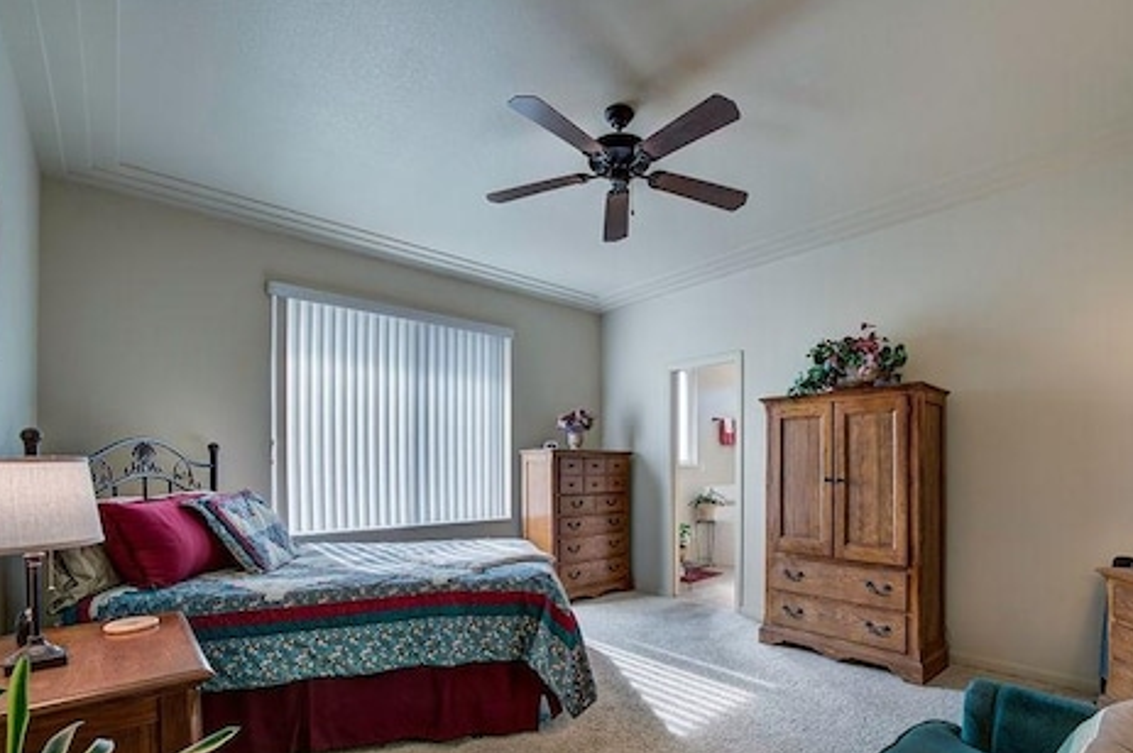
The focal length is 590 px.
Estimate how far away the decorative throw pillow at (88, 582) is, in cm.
231.6
